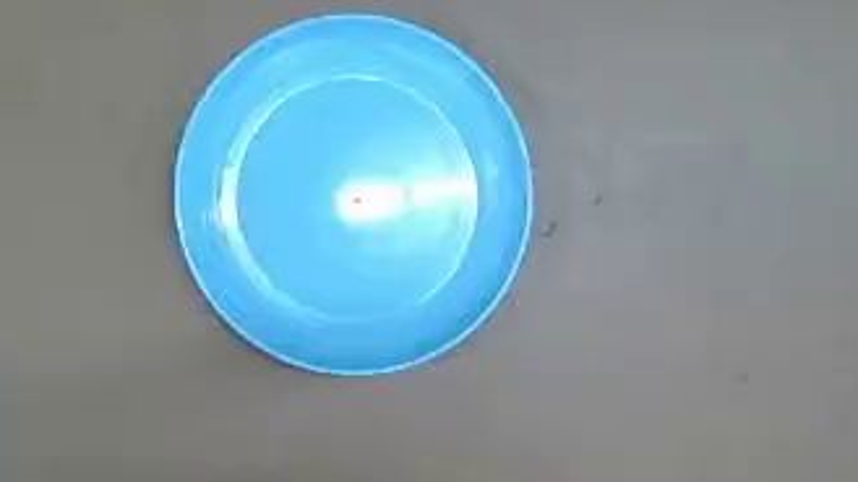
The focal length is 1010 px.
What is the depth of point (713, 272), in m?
0.597
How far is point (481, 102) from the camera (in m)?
0.564
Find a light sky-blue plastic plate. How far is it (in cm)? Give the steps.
Location: (353, 162)
Opposite edges: (353, 16), (353, 373)
Span in the image = 373 - 16 = 357 px
Actual span: about 19.8 cm
Depth = focal length * actual span / span in the image = 1010 * 19.8 / 357 = 56.0 cm
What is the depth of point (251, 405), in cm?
59.5
